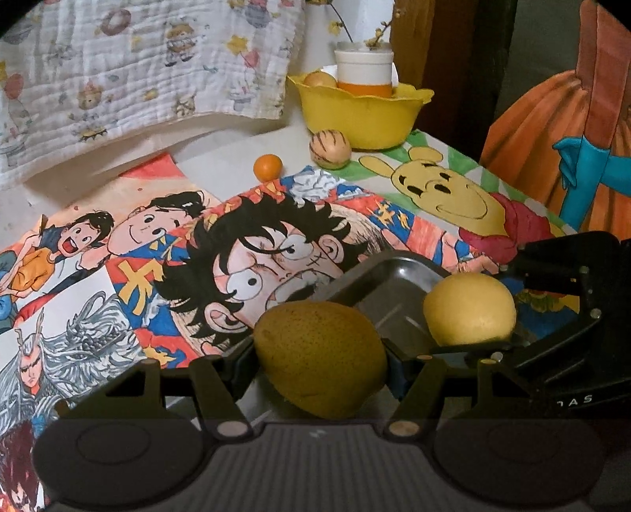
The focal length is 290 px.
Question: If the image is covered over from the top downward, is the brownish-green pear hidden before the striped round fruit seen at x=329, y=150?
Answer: no

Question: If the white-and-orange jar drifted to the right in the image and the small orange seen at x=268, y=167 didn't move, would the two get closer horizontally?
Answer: no

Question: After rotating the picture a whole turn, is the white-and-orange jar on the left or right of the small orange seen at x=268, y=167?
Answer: right

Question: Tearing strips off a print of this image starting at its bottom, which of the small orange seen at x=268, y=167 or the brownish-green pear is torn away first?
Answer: the brownish-green pear

